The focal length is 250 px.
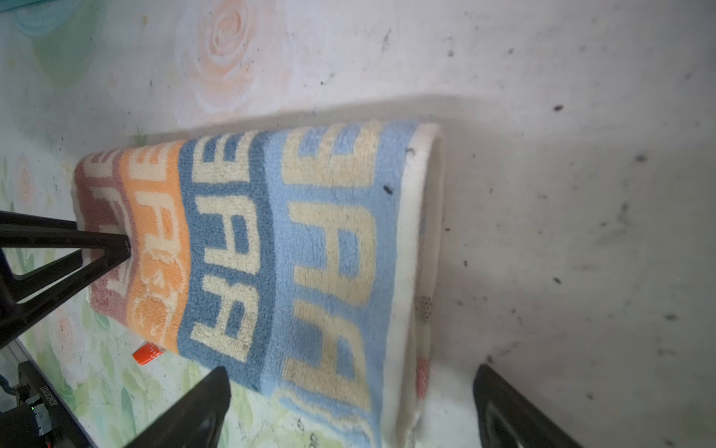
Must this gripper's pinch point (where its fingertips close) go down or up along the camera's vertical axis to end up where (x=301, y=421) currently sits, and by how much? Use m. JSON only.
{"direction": "down", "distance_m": 0.047}

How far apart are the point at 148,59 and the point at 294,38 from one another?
0.133 meters

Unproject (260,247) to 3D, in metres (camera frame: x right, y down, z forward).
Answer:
(-0.044, 0.006, 0.121)

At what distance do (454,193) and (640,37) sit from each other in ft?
0.205

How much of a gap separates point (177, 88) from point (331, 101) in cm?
12.3

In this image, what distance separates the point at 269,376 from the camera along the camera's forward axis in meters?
0.121

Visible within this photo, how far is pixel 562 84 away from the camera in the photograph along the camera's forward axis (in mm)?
80

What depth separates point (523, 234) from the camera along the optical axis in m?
0.088

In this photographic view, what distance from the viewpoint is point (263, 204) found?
0.114 metres

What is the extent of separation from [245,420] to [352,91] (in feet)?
0.631

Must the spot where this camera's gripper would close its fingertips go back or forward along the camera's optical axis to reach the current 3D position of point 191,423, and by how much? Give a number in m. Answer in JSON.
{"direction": "back", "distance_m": 0.024}

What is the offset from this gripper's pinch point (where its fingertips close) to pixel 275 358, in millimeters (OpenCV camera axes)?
(-36, 5, 26)

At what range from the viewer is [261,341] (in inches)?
4.90

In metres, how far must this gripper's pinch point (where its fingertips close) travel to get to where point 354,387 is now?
0.012

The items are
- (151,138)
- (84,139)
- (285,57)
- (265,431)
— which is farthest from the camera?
(84,139)

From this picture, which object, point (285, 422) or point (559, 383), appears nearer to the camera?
point (559, 383)

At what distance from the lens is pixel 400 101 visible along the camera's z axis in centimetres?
10.3

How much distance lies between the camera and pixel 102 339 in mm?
251

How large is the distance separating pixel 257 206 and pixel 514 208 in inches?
4.15

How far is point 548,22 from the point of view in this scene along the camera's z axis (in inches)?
3.18

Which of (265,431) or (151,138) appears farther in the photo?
(151,138)

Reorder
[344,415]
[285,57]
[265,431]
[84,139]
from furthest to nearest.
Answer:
[84,139]
[265,431]
[285,57]
[344,415]

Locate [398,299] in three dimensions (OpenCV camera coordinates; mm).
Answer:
(16, 21, 86)

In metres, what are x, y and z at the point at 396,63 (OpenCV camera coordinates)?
(0.018, -0.066, 0.103)

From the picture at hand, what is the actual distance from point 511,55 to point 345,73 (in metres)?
0.065

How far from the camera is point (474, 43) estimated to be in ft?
0.296
